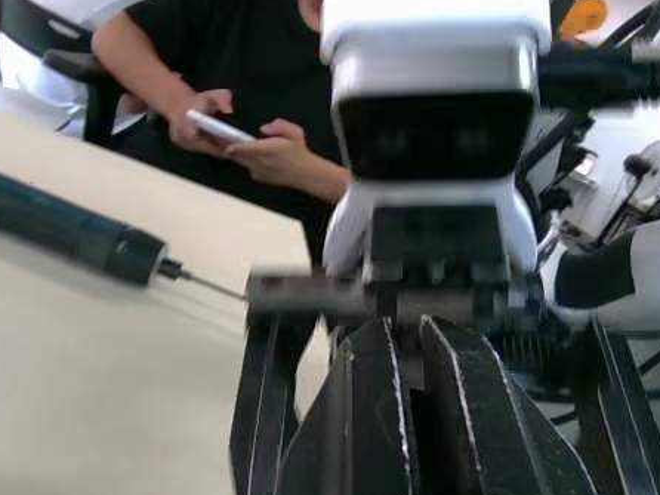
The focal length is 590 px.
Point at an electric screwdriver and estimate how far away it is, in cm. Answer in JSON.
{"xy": [36, 221], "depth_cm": 42.1}
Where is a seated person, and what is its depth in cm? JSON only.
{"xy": [243, 111], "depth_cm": 90.8}
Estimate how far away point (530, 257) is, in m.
0.150
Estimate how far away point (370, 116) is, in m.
0.121
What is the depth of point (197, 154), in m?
0.916
